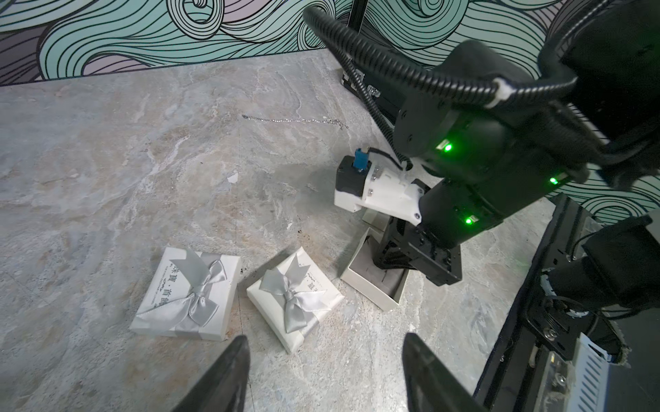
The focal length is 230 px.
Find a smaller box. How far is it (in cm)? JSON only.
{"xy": [379, 284], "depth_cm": 28.5}
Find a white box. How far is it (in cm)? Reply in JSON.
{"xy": [170, 288], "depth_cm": 21.7}
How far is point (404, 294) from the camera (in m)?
0.310
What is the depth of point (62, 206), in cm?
26.9
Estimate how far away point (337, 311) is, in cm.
27.8
